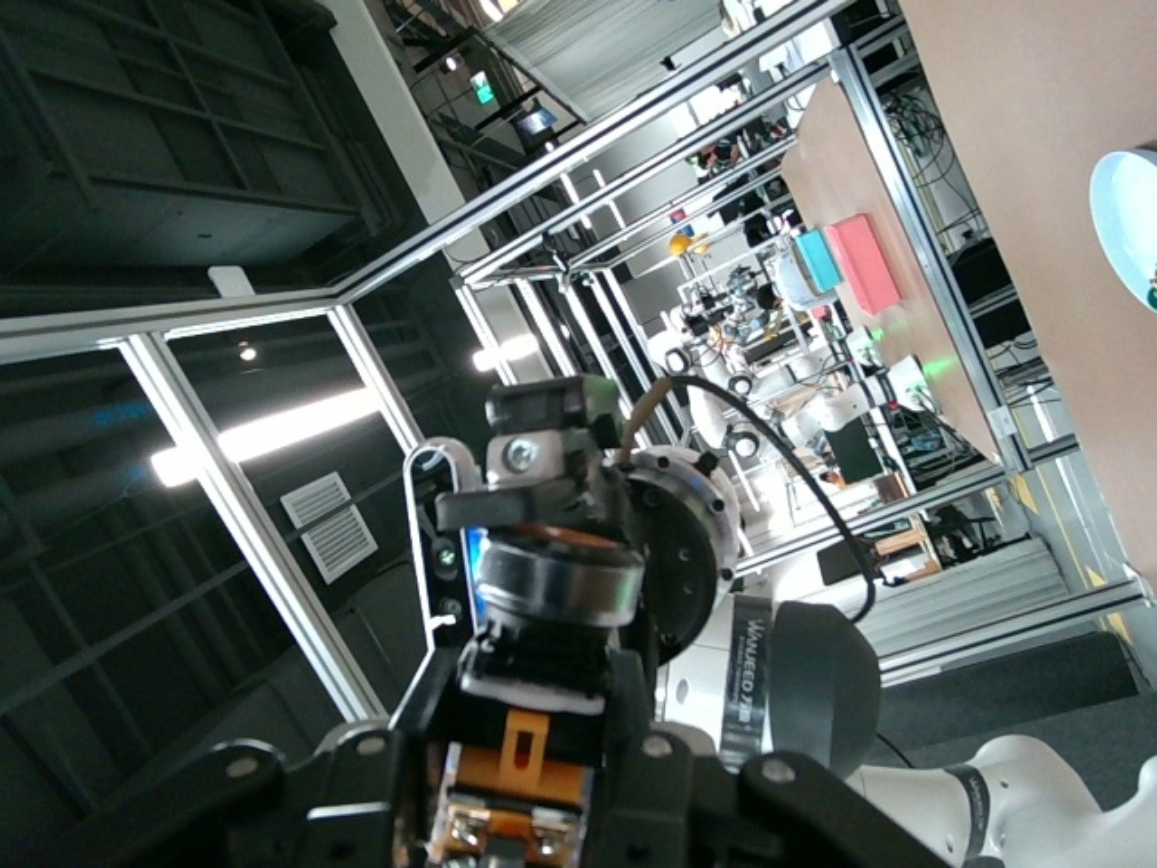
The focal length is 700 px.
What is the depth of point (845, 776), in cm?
40.0
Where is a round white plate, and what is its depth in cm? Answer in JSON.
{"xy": [1123, 188], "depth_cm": 72.3}
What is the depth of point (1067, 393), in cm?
118.1
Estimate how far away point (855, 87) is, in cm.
170.8
